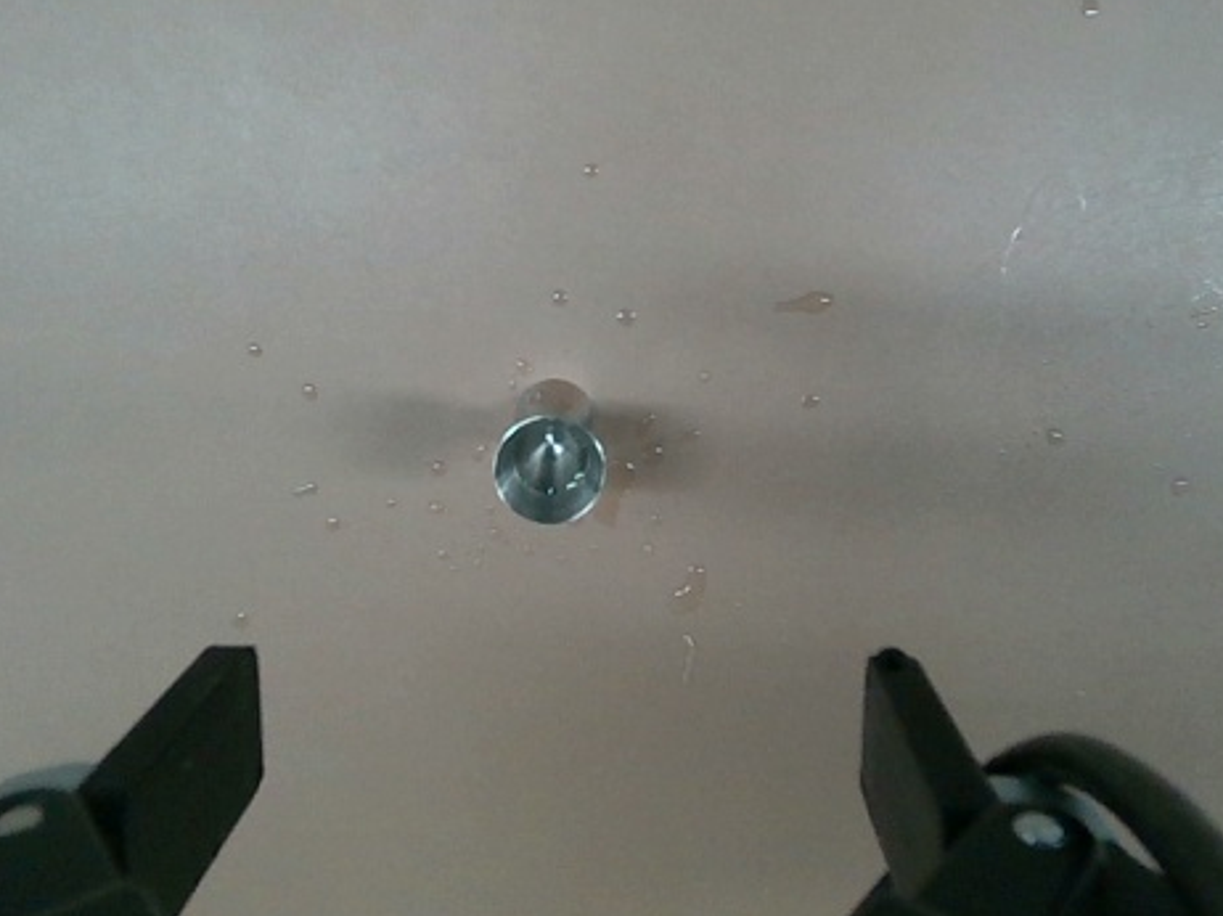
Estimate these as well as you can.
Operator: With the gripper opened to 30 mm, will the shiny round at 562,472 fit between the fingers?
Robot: No
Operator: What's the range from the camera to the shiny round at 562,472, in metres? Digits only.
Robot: 0.454
